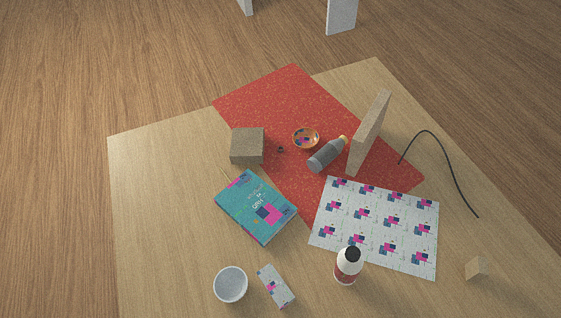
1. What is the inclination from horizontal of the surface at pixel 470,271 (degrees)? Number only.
90
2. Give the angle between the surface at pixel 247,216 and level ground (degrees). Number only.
0
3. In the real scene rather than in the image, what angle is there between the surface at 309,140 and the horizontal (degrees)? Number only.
0
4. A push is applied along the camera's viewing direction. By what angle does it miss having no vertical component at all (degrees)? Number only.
54
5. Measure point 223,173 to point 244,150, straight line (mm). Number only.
90
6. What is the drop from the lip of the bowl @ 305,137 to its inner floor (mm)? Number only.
19
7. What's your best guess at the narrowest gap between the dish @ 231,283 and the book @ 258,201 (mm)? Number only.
74
